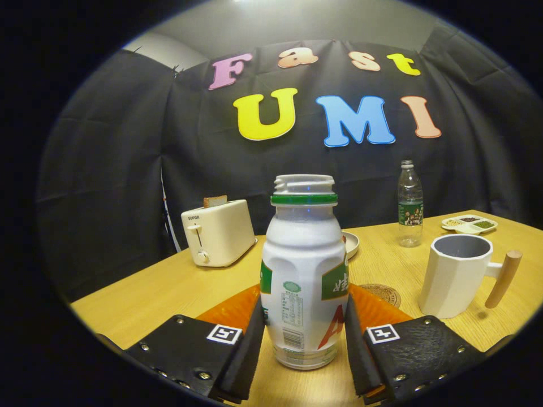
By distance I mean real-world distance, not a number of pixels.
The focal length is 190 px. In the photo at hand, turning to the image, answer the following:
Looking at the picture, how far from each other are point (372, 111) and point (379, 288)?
846 mm

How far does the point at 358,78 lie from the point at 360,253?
94.8 centimetres

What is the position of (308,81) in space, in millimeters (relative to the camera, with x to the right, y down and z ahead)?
(143, -709, 729)

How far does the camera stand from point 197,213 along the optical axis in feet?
1.346

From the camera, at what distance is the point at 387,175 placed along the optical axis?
26.66 inches

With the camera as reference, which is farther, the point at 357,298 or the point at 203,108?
the point at 203,108

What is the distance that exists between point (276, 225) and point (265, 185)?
2.319ft

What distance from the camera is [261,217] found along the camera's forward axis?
2.678ft

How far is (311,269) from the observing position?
0.087m

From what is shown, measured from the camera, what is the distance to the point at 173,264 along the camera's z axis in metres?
0.481

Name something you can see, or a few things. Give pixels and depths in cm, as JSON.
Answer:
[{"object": "juice bottle", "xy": [303, 271], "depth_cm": 8.8}, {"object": "toaster", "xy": [218, 232], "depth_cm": 41.7}, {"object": "counter", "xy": [167, 291], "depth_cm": 29.8}]

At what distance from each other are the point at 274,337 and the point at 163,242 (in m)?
0.967

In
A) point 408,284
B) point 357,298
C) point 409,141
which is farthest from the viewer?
point 409,141

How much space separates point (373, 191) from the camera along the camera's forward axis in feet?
2.296

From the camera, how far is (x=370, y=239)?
0.444 meters

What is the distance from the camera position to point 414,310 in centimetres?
13.3

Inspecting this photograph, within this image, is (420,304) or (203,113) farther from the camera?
(203,113)

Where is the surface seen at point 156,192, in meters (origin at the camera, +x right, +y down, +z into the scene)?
(-0.610, -0.071, 0.833)
